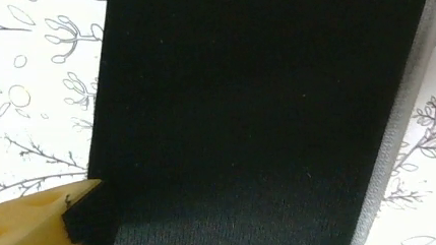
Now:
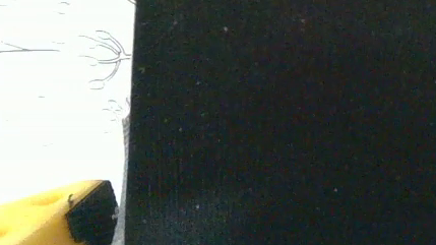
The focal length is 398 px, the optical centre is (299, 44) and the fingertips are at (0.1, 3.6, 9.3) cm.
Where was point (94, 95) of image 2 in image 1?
[56, 67]
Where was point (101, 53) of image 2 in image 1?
[62, 34]
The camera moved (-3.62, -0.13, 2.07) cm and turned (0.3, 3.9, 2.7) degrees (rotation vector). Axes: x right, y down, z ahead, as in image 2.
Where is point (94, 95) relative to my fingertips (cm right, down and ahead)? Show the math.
In image 1: (56, 67)
Lens distortion: small
With the camera's turn undone = (56, 67) rotated by (-0.3, -3.9, -2.7) degrees = (19, 83)
Shift in x = 19 - 94 = -75 px
Pixels from centre = 19 - 299 = -280 px
Depth = (focal length * move right - pixels from centre * move ahead) / shift = (398 * (-3.62) - (-280) * 2.07) / (-75) = (-1440.76 - (-579.6)) / (-75) = -861.16 / (-75) = 11.5 cm
Right of the camera = (x - centre x) * depth / focal length = (94 - 299) * 11.5 / 398 = -5.9 cm
Down from the camera = (y - centre y) * depth / focal length = (95 - 44) * 11.5 / 398 = 1.5 cm
From the fingertips = (right, down, depth) - fingertips = (-5.9, 1.5, 11.5) - (0.1, 3.6, 9.3) = (-6.0, -2.1, 2.2) cm
Would the fingertips close on that exact spot? no
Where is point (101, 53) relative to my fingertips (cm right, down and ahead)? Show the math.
In image 1: (62, 34)
Lens distortion: small
With the camera's turn undone = (62, 34) rotated by (-0.3, -3.9, -2.7) degrees = (24, 48)
Shift in x = 24 - 101 = -77 px
Pixels from centre = 24 - 299 = -275 px
Depth = (focal length * move right - pixels from centre * move ahead) / shift = (398 * (-3.62) - (-275) * 2.07) / (-77) = (-1440.76 - (-569.25)) / (-77) = -871.51 / (-77) = 11.3 cm
Right of the camera = (x - centre x) * depth / focal length = (101 - 299) * 11.3 / 398 = -5.6 cm
Down from the camera = (y - centre y) * depth / focal length = (53 - 44) * 11.3 / 398 = 0.3 cm
From the fingertips = (right, down, depth) - fingertips = (-5.6, 0.3, 11.3) - (0.1, 3.6, 9.3) = (-5.7, -3.3, 2.0) cm
Would the fingertips close on that exact spot? no
